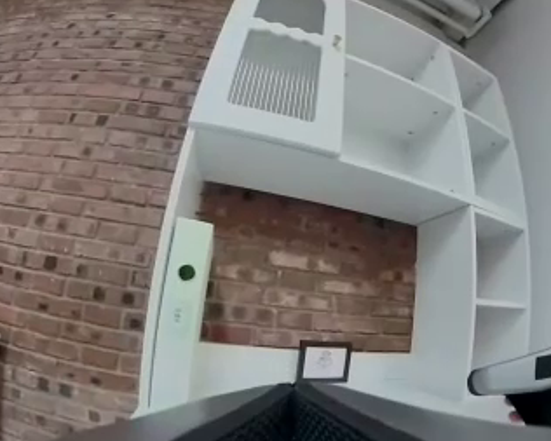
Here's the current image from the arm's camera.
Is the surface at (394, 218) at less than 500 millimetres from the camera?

no

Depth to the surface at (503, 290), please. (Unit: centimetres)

About 66.1 centimetres.

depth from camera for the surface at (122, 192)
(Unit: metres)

The depth is 0.732 metres.

